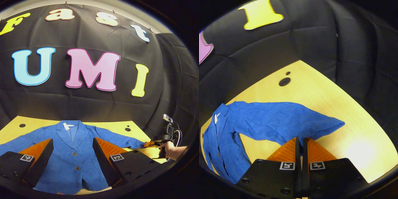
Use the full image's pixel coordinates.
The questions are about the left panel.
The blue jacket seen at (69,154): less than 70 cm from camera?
yep

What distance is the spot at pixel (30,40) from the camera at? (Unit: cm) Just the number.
33

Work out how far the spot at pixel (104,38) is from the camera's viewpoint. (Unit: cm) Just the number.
46

